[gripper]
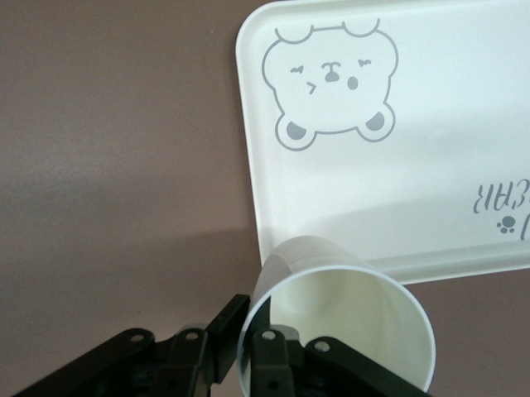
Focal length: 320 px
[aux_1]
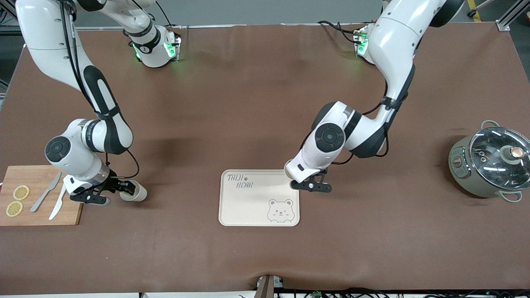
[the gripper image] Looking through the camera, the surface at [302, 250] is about 19.3 centimetres away.
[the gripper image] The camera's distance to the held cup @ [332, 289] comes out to 21.6 centimetres.
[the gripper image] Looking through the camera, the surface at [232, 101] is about 24.3 centimetres away.
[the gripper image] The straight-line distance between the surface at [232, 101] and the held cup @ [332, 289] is 15.5 centimetres.
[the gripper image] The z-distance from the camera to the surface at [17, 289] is 25.8 centimetres.
